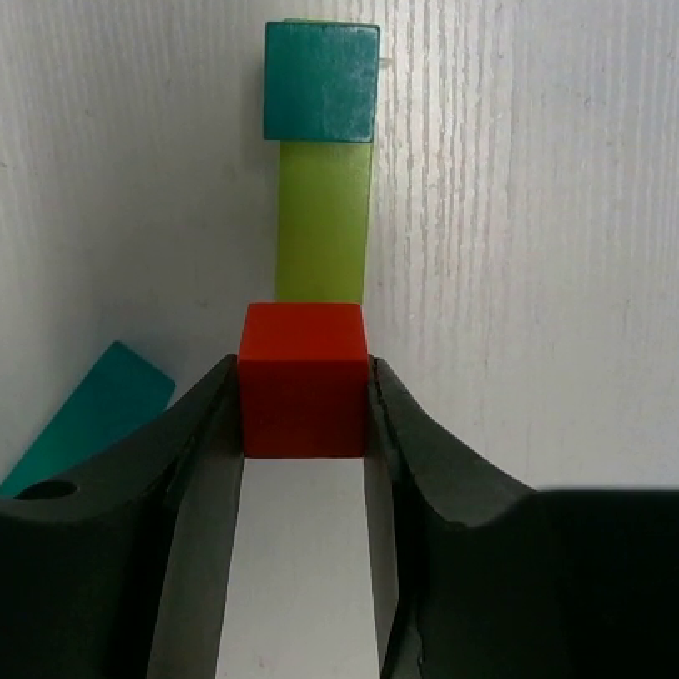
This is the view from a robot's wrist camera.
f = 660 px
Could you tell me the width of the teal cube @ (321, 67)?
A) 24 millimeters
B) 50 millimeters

A)

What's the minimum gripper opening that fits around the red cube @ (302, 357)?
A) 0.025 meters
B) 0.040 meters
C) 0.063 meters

A)

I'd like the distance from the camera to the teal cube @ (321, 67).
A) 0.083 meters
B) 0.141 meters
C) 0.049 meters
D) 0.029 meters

B)

